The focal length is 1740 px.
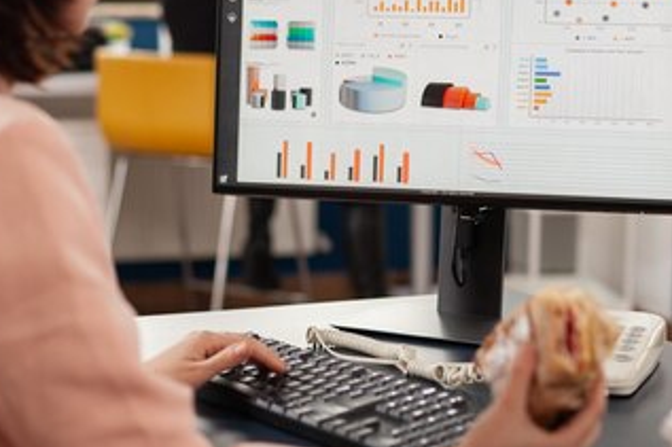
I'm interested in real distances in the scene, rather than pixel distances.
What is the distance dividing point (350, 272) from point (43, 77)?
4.43 m

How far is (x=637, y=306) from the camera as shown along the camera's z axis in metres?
5.64

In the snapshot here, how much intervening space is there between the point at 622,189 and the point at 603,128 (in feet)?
0.23

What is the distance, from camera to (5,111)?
114cm

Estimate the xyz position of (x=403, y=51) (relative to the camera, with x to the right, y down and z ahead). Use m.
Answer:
(0.07, -0.19, 1.91)

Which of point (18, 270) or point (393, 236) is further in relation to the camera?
point (393, 236)

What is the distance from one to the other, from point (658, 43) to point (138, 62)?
3301 millimetres

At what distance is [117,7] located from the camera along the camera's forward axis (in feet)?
20.1

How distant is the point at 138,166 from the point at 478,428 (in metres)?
4.72

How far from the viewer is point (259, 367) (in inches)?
64.5

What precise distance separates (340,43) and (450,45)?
124 millimetres

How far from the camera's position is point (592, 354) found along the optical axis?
121 centimetres

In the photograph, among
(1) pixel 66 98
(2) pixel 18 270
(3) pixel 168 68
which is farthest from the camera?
(1) pixel 66 98

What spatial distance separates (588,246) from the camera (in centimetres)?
578

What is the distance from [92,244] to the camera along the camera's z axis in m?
1.13

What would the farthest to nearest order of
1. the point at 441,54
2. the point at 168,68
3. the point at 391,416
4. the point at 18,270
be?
1. the point at 168,68
2. the point at 441,54
3. the point at 391,416
4. the point at 18,270

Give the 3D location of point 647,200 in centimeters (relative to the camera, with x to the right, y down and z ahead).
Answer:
(34, -3, 187)

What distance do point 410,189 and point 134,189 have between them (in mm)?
4004

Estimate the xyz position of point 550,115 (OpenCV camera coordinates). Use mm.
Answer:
(234, -118, 1888)

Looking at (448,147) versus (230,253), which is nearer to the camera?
(448,147)

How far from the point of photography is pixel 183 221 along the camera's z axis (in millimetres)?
5860

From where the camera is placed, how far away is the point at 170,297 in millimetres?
5978

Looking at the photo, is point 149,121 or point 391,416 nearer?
point 391,416
